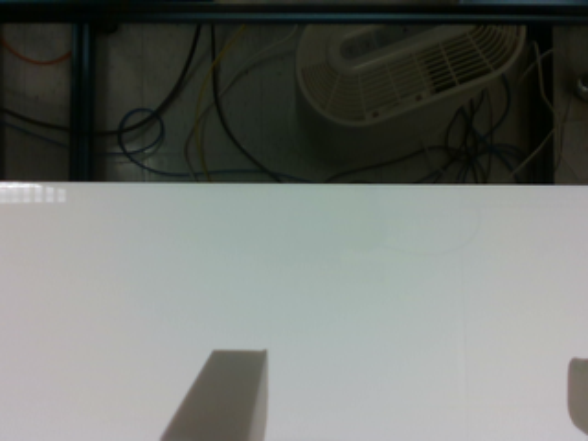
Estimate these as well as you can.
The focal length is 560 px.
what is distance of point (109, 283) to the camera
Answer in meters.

About 0.457 meters from the camera.

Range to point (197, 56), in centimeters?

Roughly 135.5 centimeters.

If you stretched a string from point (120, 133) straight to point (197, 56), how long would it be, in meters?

The distance is about 0.261 meters.

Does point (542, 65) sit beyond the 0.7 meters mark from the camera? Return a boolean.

True

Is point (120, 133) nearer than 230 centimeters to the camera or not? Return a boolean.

True

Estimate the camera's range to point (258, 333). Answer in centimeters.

Looks like 45.4 centimeters.

